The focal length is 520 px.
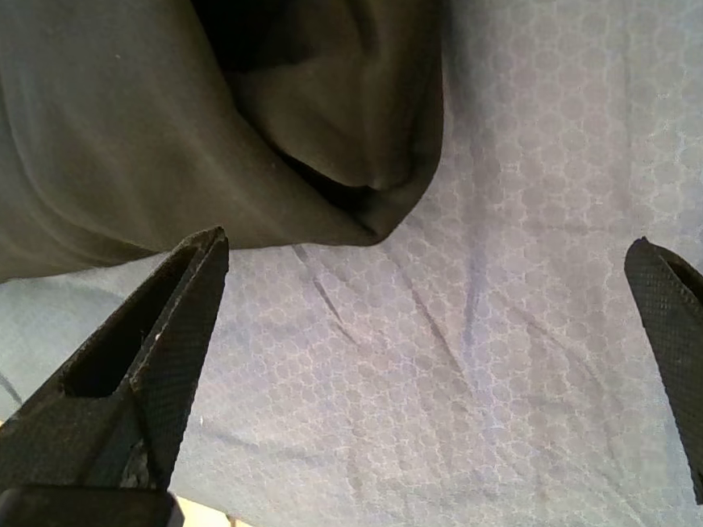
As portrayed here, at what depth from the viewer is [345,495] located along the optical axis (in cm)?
25.7

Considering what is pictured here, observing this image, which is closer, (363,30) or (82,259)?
(363,30)

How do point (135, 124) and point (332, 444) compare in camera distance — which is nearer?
point (135, 124)

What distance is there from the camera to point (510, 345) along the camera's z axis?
19.2 cm

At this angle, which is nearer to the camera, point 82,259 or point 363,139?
point 363,139

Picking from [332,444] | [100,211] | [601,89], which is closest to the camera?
[601,89]

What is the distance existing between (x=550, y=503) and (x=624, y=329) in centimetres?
8.0

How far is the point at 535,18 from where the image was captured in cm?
15.5

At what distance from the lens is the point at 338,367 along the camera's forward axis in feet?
0.776

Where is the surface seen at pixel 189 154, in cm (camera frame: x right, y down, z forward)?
(-5.1, -3.5, 16.8)

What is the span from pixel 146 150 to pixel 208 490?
238 millimetres

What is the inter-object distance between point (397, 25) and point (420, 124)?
0.032 metres

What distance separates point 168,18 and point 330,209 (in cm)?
7.0

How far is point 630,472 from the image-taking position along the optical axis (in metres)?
0.181

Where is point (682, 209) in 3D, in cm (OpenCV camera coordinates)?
(10.1, -1.6, 15.2)

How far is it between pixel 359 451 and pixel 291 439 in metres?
0.043

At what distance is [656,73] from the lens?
14.6 cm

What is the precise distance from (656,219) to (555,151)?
38 millimetres

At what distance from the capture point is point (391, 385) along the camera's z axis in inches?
8.84

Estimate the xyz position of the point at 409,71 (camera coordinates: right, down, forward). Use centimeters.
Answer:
(1.8, -5.8, 15.5)

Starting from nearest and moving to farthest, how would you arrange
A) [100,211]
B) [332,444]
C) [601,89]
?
[601,89] → [100,211] → [332,444]

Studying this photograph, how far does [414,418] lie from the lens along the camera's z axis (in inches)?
8.77

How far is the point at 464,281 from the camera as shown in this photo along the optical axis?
0.195 metres
